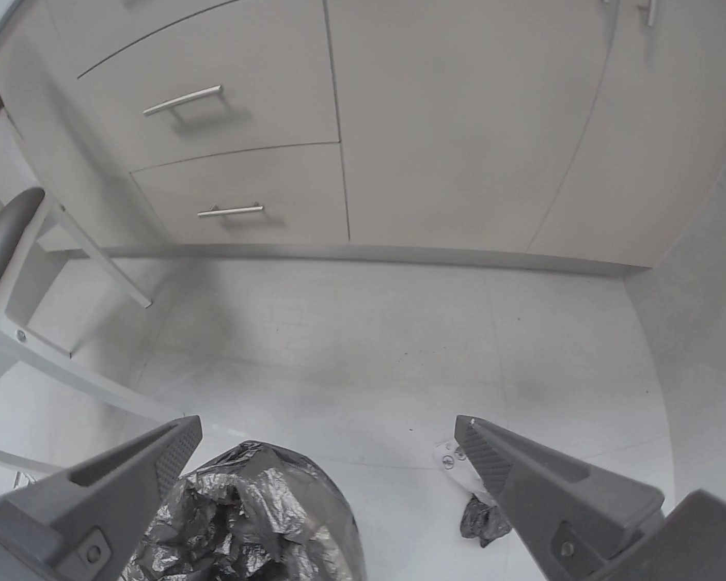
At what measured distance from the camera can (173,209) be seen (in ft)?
1.612

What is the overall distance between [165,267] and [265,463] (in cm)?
74.1

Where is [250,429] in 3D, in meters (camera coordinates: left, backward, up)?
(0.208, -0.445, -0.266)

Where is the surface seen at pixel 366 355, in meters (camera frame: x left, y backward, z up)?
(-0.009, -0.536, -0.131)

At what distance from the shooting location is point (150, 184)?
0.433 meters

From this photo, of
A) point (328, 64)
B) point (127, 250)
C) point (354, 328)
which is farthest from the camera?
point (127, 250)

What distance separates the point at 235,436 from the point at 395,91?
24.82 inches

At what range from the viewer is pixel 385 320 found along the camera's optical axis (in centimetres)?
58.3

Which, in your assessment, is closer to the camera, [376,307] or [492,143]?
[492,143]

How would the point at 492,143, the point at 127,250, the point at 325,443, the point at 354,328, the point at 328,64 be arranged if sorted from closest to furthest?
the point at 328,64 < the point at 492,143 < the point at 325,443 < the point at 354,328 < the point at 127,250

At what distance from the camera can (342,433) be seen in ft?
1.471

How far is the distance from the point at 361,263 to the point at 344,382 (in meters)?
0.304

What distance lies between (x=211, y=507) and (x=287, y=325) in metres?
0.413

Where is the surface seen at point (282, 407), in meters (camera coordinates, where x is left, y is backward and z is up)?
(0.151, -0.474, -0.225)

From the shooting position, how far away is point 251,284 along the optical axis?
2.119 feet

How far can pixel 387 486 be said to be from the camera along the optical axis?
0.396 m

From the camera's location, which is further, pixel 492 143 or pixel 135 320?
pixel 135 320

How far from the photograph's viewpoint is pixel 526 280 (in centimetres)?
64.0

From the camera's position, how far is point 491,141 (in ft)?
1.169

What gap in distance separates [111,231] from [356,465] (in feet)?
2.803

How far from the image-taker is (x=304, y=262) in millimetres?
684

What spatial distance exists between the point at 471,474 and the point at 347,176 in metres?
0.522
